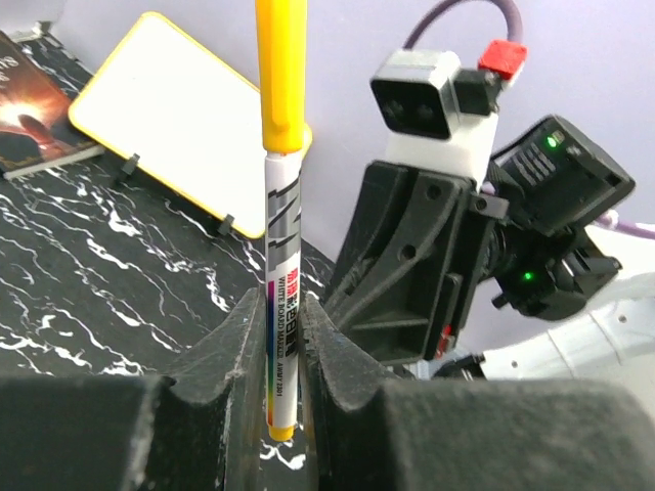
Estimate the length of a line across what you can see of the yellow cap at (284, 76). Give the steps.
Actual span ≈ 1.1 cm
Edges: (260, 76), (304, 76)
Apparent span = 304 − 260 = 44 px
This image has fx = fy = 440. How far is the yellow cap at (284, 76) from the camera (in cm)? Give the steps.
Distance = focal length × actual span / apparent span = 440 × 1.1 / 44 = 11.0 cm
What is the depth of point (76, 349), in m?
0.402
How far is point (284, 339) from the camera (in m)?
0.132
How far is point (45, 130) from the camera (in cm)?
53.3
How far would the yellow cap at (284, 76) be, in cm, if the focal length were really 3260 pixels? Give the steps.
Distance = focal length × actual span / apparent span = 3260 × 1.1 / 44 = 81.5 cm
